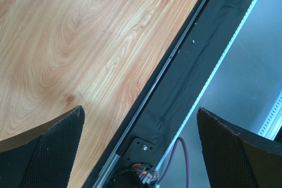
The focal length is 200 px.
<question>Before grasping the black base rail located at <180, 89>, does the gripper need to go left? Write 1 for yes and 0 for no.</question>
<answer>0</answer>
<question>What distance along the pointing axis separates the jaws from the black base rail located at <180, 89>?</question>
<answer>202 mm</answer>
